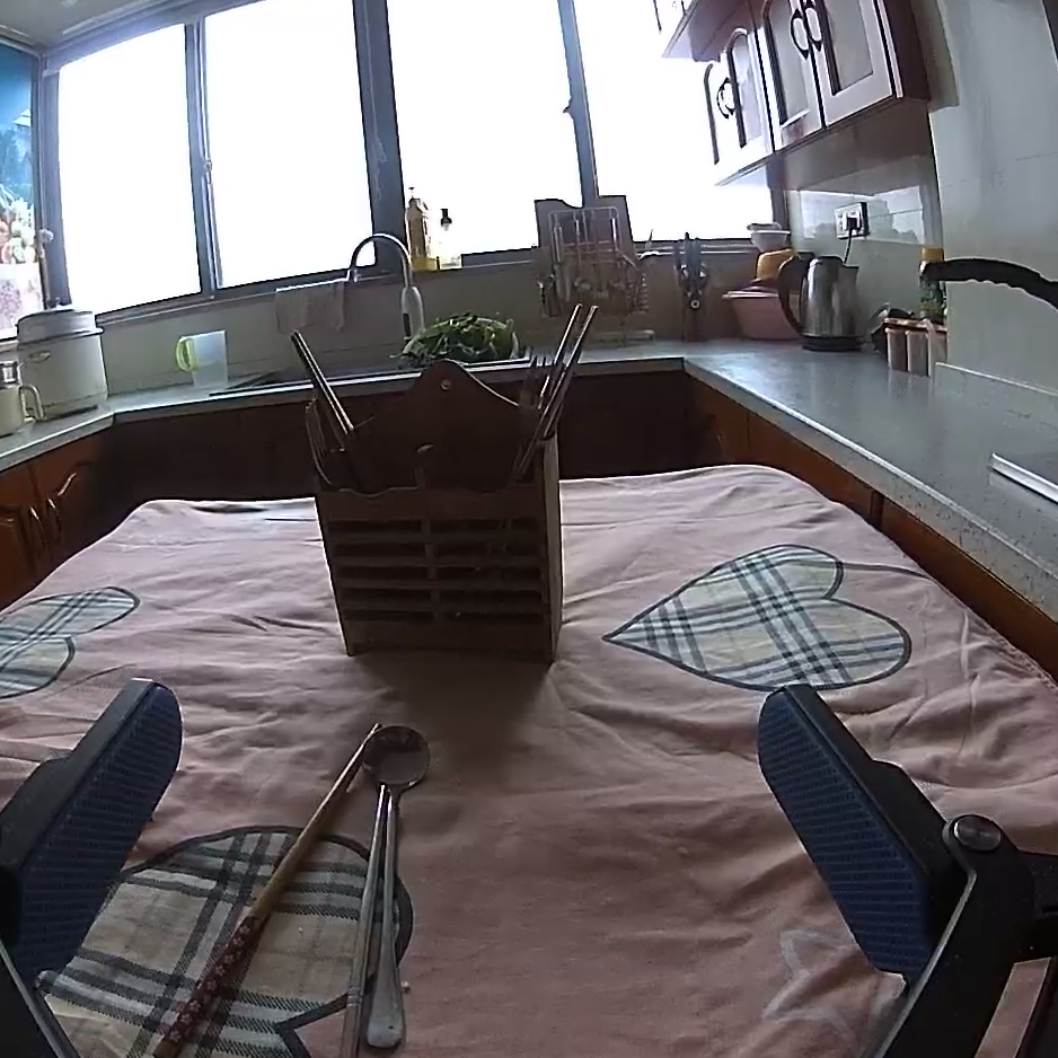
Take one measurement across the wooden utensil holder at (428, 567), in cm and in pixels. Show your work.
True size: about 15.2 cm
Opposite edges: (334, 594), (561, 547)
Size in the image = sqrt((561 - 334)^2 + (594 - 547)^2) = 232 px
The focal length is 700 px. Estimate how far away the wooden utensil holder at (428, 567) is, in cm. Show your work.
Distance = focal length * true size / size in the image = 700 * 15.2 / 232 = 45.9 cm
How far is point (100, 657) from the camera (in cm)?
45.7
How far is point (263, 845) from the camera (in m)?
0.28
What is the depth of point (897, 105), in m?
0.82
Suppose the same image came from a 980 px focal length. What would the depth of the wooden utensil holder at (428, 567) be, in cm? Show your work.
Distance = focal length * true size / size in the image = 980 * 15.2 / 232 = 64.2 cm
